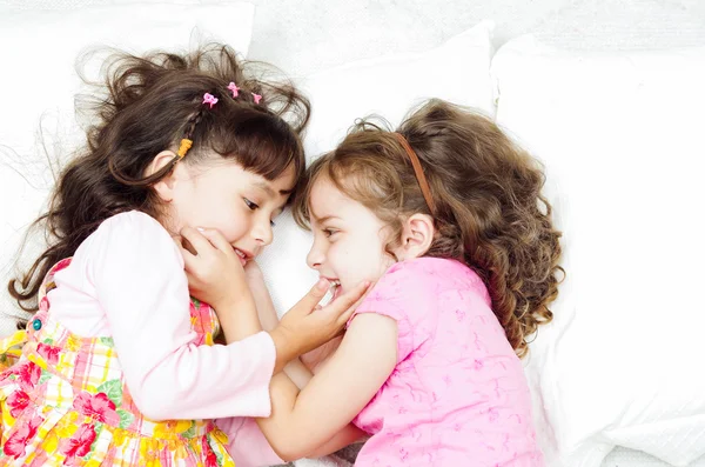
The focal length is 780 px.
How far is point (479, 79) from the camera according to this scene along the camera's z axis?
4.90 feet

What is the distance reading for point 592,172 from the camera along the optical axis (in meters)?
1.35

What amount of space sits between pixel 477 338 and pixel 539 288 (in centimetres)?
21

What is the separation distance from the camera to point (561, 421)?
1.29 m

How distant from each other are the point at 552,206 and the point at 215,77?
635 millimetres

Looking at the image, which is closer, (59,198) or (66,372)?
(66,372)

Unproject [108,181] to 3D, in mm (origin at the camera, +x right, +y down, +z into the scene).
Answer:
(-399, -85, 1274)

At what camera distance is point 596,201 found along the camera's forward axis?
4.39ft

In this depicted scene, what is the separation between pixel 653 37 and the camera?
5.60 feet

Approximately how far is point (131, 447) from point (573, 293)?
750 mm

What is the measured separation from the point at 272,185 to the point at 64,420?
476 millimetres

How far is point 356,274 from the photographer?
1.25 metres

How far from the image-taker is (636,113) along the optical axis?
1373 millimetres

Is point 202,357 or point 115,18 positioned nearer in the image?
point 202,357

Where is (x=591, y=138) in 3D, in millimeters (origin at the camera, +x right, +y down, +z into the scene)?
(420, -167, 1367)

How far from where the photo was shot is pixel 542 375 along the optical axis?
1312 mm

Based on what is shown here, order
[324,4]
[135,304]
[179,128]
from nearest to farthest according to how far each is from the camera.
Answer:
[135,304]
[179,128]
[324,4]

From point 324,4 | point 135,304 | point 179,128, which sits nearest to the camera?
point 135,304

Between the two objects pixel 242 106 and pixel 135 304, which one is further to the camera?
pixel 242 106

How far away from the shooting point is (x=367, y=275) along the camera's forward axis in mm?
1252

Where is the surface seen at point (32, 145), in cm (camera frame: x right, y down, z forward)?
(-57, -16, 140)

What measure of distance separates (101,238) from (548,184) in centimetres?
76

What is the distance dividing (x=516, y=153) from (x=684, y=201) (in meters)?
0.29
